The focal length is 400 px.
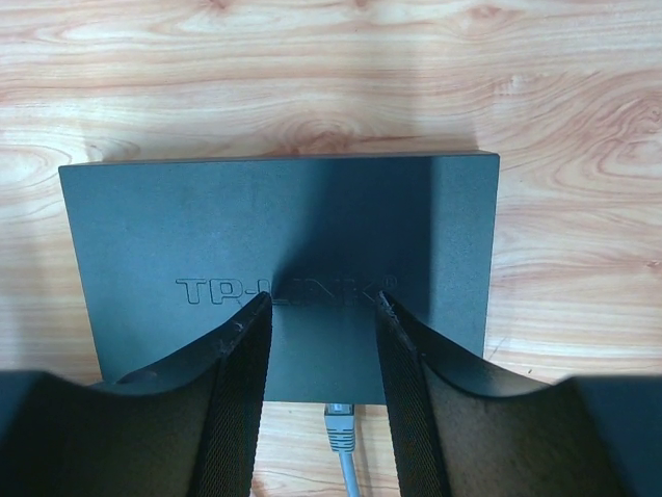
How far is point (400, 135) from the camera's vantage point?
157 millimetres

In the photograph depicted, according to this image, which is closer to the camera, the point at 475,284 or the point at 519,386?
the point at 519,386

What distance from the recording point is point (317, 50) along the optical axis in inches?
5.94

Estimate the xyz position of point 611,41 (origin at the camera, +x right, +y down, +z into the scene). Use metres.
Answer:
(0.099, -0.074, 0.142)

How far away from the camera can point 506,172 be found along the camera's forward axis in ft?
0.52

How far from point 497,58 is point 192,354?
143mm

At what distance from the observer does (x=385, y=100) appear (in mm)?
154

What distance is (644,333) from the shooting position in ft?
0.56

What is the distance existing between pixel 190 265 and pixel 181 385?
9.4 centimetres

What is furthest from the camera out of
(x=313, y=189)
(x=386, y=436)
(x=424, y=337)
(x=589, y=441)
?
(x=386, y=436)

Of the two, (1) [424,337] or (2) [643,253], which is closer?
(1) [424,337]

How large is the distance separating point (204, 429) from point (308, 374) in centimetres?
10.0

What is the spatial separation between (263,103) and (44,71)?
0.09 metres

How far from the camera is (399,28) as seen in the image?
0.15 meters

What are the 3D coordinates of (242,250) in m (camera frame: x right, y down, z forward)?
(-0.033, 0.001, 0.149)

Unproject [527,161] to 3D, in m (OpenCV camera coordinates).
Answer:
(0.076, -0.034, 0.156)

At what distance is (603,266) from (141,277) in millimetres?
186

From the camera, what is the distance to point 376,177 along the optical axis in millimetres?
137

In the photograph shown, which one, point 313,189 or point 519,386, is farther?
point 313,189

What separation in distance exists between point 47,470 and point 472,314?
0.14m

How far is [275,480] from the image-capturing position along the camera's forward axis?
212mm

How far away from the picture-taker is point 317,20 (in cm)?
14.8

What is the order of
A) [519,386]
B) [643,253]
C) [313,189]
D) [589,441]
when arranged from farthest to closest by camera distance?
[643,253] > [313,189] > [519,386] > [589,441]
